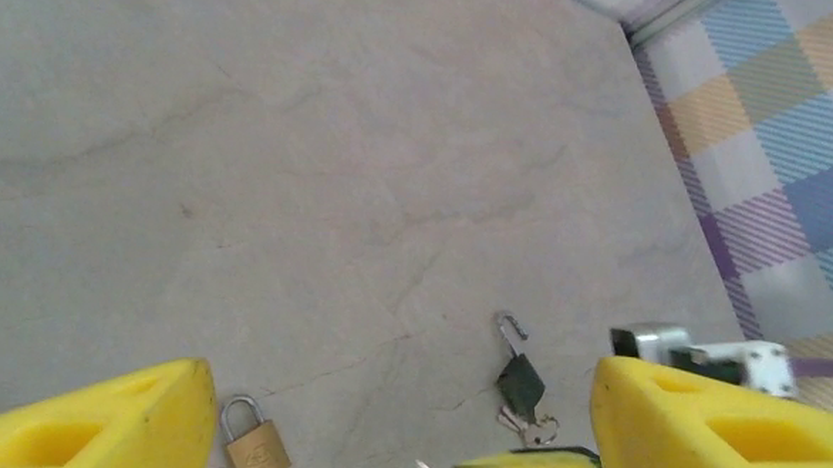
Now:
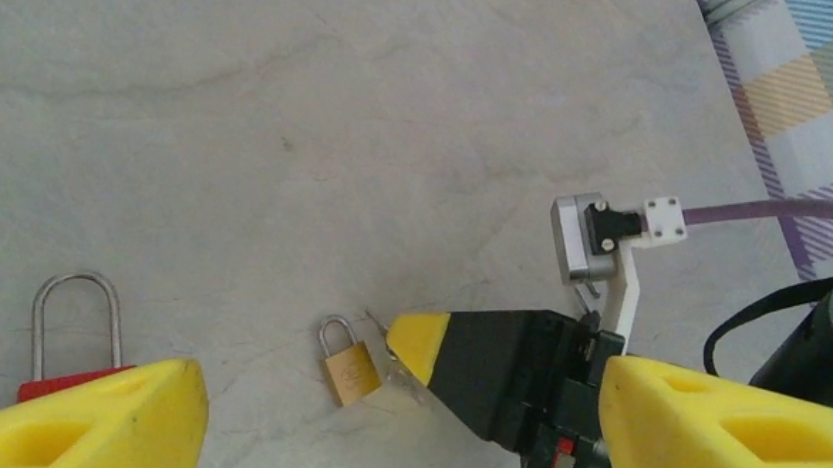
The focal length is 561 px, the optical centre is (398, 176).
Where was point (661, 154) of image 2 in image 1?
[588, 182]
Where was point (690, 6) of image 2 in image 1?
[613, 29]
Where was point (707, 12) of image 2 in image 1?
[630, 33]
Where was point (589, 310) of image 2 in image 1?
[515, 354]
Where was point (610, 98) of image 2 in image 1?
[535, 130]
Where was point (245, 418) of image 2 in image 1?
out of view
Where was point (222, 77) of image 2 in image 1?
[111, 144]
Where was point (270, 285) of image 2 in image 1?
hidden
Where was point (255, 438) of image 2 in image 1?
out of view
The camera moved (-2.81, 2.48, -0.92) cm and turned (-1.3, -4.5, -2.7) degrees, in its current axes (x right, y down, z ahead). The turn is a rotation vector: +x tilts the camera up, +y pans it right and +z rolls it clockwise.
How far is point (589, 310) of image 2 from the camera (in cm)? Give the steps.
Match in image 1: (515, 354)
Lens distortion: small
Corrected for the turn = (515, 354) rotated by (1.3, 4.5, 2.7) degrees = (552, 350)
Shift in y = 350 − 310 = 40 px
Pixels from centre = 350 − 176 = 174 px
Depth = (focal length × move down − pixels from centre × move ahead) / shift = (561 × 2.48 − 174 × (-0.92)) / 40 = (1391.28 − (-160.08)) / 40 = 1551.36 / 40 = 38.8 cm
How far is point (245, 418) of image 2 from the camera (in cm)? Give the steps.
Match in image 1: out of view, so can't triangulate
Estimated depth ≈ 24.7 cm
